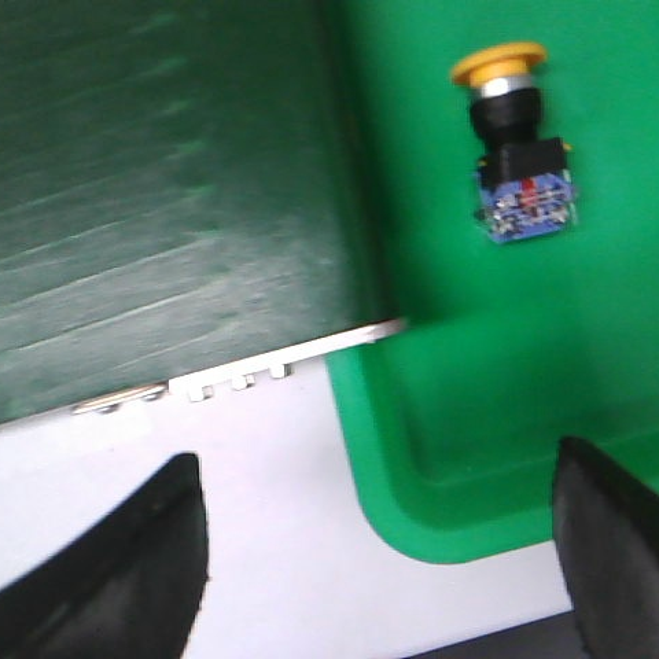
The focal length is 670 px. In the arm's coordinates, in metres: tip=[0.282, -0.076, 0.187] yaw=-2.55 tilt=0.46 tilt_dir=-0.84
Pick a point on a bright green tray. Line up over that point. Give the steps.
Bright green tray: at (652, 345)
Where the gripper would land: (410, 424)
Offset right in the image ≈ 0.107 m
Offset up in the image ≈ 0.032 m
Image right, in the arm's axes = (cos(yaw), sin(yaw)) = (cos(-2.55), sin(-2.55)) = (-0.830, -0.558)
Image up, in the arm's axes = (-sin(yaw), cos(yaw)) = (0.558, -0.830)
Move = offset right × image right + offset up × image up = 0.107 × (-0.830, -0.558) + 0.032 × (0.558, -0.830) = (-0.071, -0.086) m
Goal = tip + move = (0.282, -0.076) + (-0.071, -0.086) = (0.211, -0.162) m
Distance to move = √((-0.071)² + (-0.086)²) = 0.112 m
Lined up to begin with (within 0.02 m)? 0.112 ≥ 0.02, so no
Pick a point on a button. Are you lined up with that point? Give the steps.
Button: at (515, 144)
Where the gripper would land: (410, 424)
Offset right in the image ≈ 0.048 m
Offset up in the image ≈ 0.114 m
Image right, in the arm's axes = (cos(yaw), sin(yaw)) = (cos(-2.55), sin(-2.55)) = (-0.830, -0.558)
Image up, in the arm's axes = (-sin(yaw), cos(yaw)) = (0.558, -0.830)
Move = offset right × image right + offset up × image up = 0.048 × (-0.830, -0.558) + 0.114 × (0.558, -0.830) = (0.024, -0.121) m
Goal = tip + move = (0.282, -0.076) + (0.024, -0.121) = (0.306, -0.197) m
Distance to move = √(0.024² + (-0.121)²) = 0.123 m
Lined up (within 0.02 m)? 0.123 ≥ 0.02, so no
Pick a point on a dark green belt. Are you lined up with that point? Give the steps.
Dark green belt: at (132, 192)
Where the gripper would land: (410, 424)
Offset right in the image ≈ -0.087 m
Offset up in the image ≈ 0.084 m
Image right, in the arm's axes = (cos(yaw), sin(yaw)) = (cos(-2.55), sin(-2.55)) = (-0.830, -0.558)
Image up, in the arm's axes = (-sin(yaw), cos(yaw)) = (0.558, -0.830)
Move = offset right × image right + offset up × image up = -0.087 × (-0.830, -0.558) + 0.084 × (0.558, -0.830) = (0.119, -0.021) m
Goal = tip + move = (0.282, -0.076) + (0.119, -0.021) = (0.401, -0.097) m
Distance to move = √(0.119² + (-0.021)²) = 0.121 m
Lined up (within 0.02 m)? 0.121 ≥ 0.02, so no
